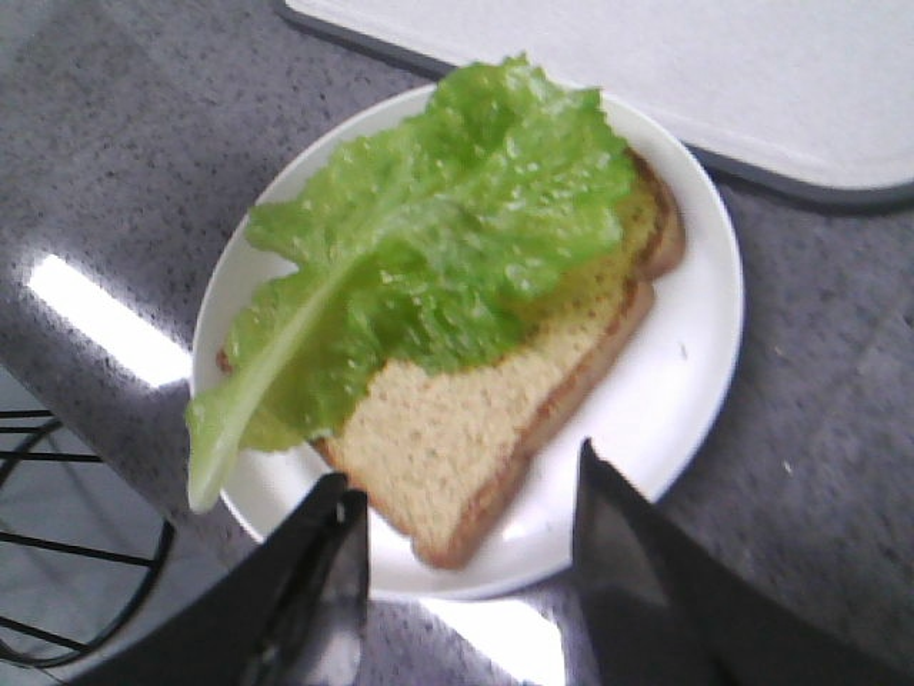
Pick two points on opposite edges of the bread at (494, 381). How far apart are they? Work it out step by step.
Physical size ≈ 13.0 cm
Opposite edges: (382, 513), (664, 184)
Size in pixels = √((664 - 382)² + (513 - 184)²) = 433 px
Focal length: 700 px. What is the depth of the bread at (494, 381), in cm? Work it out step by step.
Depth = focal length × physical size / size in pixels = 700 × 13.0 / 433 = 21.0 cm
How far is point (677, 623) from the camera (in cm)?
6.9
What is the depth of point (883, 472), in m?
0.188
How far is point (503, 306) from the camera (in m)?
0.206
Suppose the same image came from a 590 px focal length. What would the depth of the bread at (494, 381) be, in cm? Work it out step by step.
Depth = focal length × physical size / size in pixels = 590 × 13.0 / 433 = 17.7 cm
